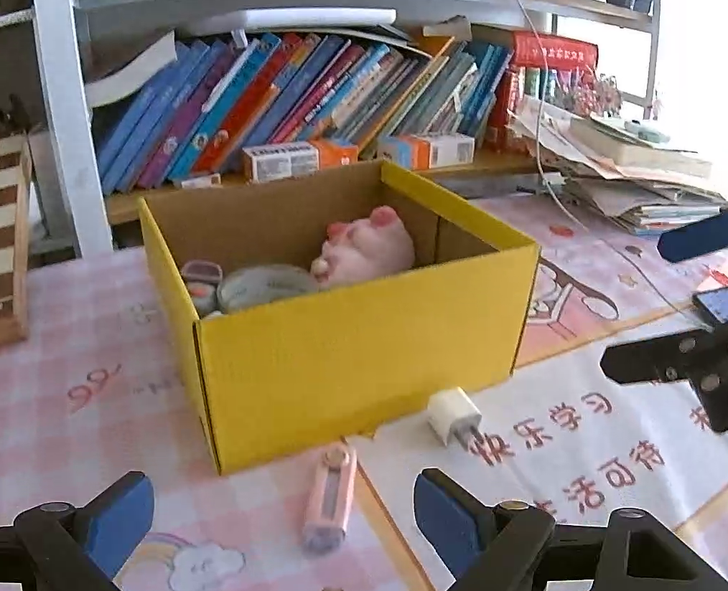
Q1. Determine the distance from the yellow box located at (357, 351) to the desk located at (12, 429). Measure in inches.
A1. Approx. 10.5 inches.

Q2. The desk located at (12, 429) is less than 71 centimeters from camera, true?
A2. Yep.

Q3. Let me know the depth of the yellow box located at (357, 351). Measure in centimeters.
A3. Approx. 31.8 centimeters.

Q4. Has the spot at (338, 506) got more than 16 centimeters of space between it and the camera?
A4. Yep.

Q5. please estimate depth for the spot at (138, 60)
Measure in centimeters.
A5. Approx. 54.0 centimeters.

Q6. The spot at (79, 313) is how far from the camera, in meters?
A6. Approx. 0.473 meters.

